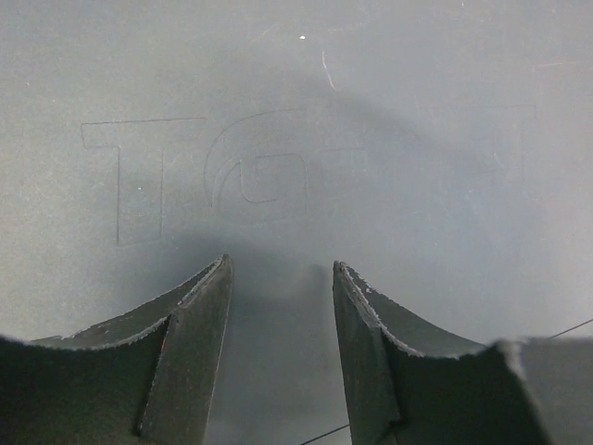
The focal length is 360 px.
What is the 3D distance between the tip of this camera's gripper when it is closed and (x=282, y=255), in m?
0.016

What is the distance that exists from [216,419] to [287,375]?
0.035m

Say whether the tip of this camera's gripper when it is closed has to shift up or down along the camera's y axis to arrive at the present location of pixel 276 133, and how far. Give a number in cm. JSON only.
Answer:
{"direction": "up", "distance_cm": 6.0}

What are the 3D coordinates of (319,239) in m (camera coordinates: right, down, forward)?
(0.011, 0.007, 0.172)

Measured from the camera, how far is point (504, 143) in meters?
0.222

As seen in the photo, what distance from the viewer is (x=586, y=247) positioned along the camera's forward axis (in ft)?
0.820

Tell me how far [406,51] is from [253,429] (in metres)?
0.203

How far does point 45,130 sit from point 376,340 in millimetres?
136

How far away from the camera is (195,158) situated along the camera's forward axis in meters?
0.152

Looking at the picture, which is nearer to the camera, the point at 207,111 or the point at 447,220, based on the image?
the point at 207,111

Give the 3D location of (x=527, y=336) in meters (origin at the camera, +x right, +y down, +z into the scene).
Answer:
(0.145, 0.069, 0.224)

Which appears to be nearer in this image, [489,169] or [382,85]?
[382,85]

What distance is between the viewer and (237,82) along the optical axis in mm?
159

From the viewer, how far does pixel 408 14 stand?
19.6 cm

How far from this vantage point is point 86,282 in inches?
5.33

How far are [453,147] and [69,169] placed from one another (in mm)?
190

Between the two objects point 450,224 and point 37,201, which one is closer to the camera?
point 37,201

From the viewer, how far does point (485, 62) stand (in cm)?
21.8

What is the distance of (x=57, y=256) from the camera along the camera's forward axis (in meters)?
0.132

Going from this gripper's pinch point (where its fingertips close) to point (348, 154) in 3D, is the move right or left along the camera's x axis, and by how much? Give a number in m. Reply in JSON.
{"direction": "right", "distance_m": 0.032}

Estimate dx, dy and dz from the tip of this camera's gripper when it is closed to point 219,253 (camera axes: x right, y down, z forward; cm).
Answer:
(-2.6, -0.5, 0.5)

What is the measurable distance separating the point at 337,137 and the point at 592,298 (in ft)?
0.726

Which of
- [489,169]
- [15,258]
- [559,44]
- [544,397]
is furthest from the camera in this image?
[559,44]

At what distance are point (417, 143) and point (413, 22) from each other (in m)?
0.067

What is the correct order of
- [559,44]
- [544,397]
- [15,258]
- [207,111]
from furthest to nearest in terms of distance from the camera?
[559,44], [207,111], [15,258], [544,397]

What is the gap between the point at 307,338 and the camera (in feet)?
0.551

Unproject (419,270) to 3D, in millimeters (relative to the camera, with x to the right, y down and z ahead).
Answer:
(66, 24, 194)
